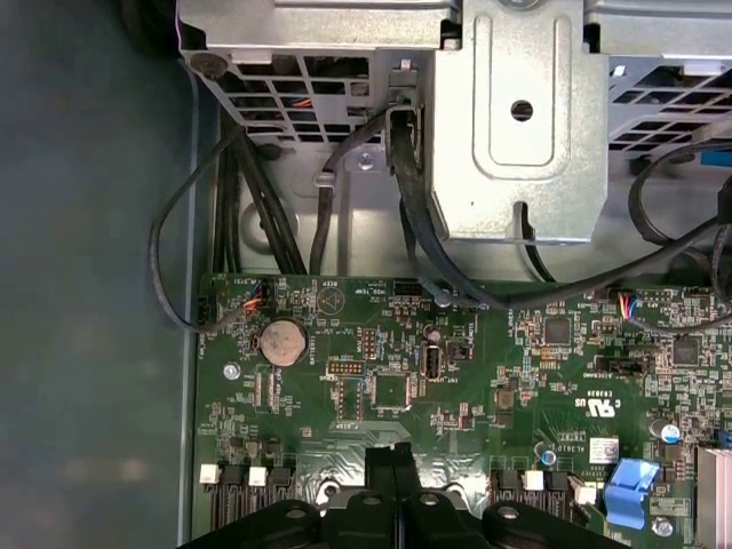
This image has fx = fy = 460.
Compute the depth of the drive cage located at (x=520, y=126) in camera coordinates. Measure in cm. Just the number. 12.3
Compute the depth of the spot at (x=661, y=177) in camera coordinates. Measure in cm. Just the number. 21.9
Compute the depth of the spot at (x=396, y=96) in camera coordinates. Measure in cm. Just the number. 15.8
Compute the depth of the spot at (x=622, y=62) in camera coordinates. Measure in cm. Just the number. 12.9
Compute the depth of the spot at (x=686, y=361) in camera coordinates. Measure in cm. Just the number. 20.1
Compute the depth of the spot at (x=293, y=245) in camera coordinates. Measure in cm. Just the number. 21.7
